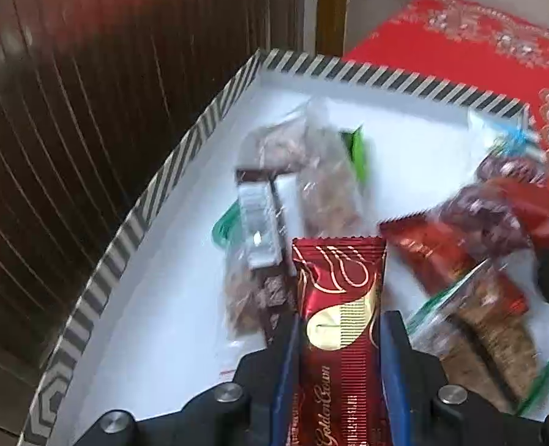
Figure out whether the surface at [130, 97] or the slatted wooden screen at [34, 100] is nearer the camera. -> Pretty sure it's the slatted wooden screen at [34, 100].
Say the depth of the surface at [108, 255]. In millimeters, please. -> Around 168 mm.
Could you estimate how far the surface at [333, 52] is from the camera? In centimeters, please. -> Approximately 74.5 cm.
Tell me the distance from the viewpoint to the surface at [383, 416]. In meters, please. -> Its depth is about 0.103 m.
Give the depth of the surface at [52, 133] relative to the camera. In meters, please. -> Somewhere near 0.329 m.
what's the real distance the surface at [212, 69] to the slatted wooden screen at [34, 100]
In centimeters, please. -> They're about 28.4 cm apart.
